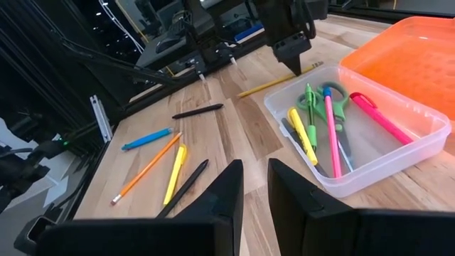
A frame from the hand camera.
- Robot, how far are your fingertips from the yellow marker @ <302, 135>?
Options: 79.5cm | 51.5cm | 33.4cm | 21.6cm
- 21.6cm
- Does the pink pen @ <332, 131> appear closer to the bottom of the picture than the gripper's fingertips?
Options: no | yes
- no
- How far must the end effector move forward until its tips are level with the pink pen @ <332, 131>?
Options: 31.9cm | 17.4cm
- 17.4cm
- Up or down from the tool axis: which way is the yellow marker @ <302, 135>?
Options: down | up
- down
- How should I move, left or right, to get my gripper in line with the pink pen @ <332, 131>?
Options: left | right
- right
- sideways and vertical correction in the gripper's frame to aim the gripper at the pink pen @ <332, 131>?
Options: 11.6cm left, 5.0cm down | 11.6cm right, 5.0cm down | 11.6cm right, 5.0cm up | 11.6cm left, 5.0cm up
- 11.6cm right, 5.0cm down
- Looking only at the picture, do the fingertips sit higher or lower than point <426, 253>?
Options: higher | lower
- higher
